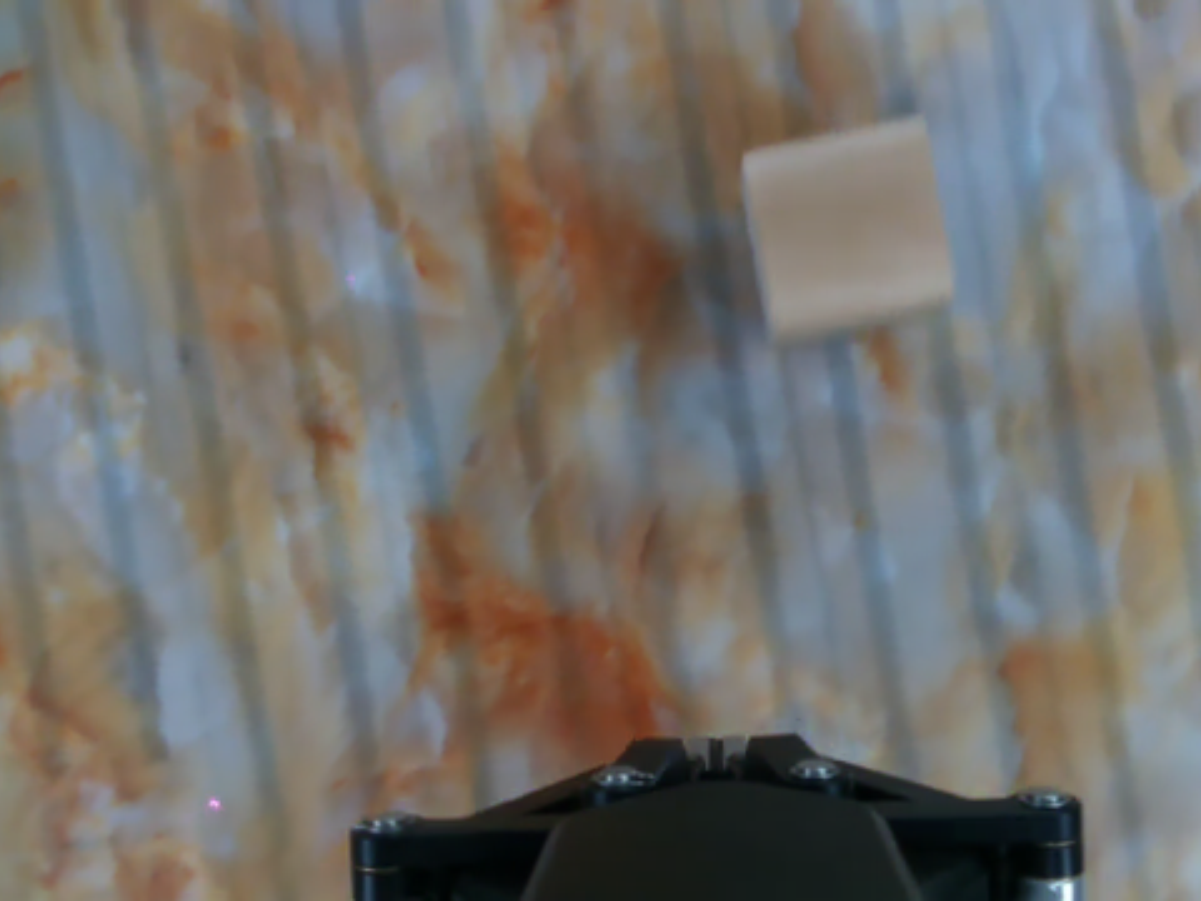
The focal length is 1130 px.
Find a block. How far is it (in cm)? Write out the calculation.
Position in the image: (841, 188)
Edges: (753, 250), (942, 213)
Apparent size = sqrt((942 - 753)**2 + (250 - 213)**2) = 193 px
Actual size ~ 6.3 cm
Depth = focal length * actual size / apparent size = 1130 * 6.3 / 193 = 36.9 cm
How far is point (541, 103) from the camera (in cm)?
42.8
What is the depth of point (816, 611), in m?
0.431
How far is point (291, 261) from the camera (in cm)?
43.1
